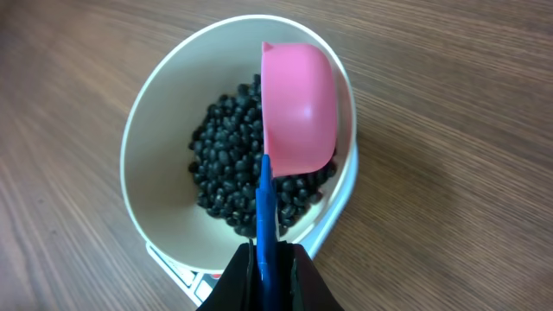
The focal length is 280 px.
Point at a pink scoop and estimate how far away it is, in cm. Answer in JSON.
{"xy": [298, 87], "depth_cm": 12.7}
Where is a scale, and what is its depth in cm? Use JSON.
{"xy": [196, 283], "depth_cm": 25.2}
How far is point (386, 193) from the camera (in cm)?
22.4
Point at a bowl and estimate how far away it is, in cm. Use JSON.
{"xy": [213, 61], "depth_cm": 22.2}
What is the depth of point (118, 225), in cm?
33.0
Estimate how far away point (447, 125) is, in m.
0.218
